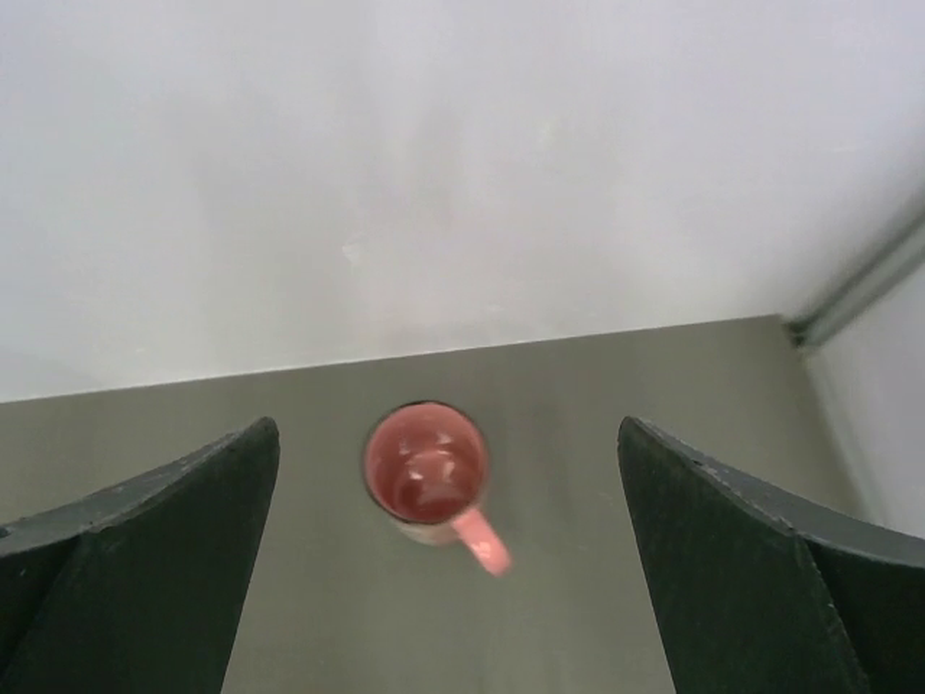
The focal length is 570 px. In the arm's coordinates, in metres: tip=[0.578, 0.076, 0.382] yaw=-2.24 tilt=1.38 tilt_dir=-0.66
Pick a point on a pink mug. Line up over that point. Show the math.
Pink mug: at (425, 456)
Going straight down, the gripper lands at: (470, 588)
Error right in the picture ≈ -0.031 m
Error up in the picture ≈ 0.086 m
Picture right, in the arm's axes = (cos(yaw), sin(yaw)) = (cos(-2.24), sin(-2.24)) = (-0.620, -0.784)
Picture up, in the arm's axes = (-sin(yaw), cos(yaw)) = (0.784, -0.620)
Move = error right · picture right + error up · picture up = -0.031 · (-0.620, -0.784) + 0.086 · (0.784, -0.620) = (0.087, -0.029) m
New position = tip + move = (0.578, 0.076) + (0.087, -0.029) = (0.665, 0.047) m
Distance to move = √(0.087² + (-0.029)²) = 0.092 m
Lined up already (within 0.02 m)? 0.092 ≥ 0.02, so no
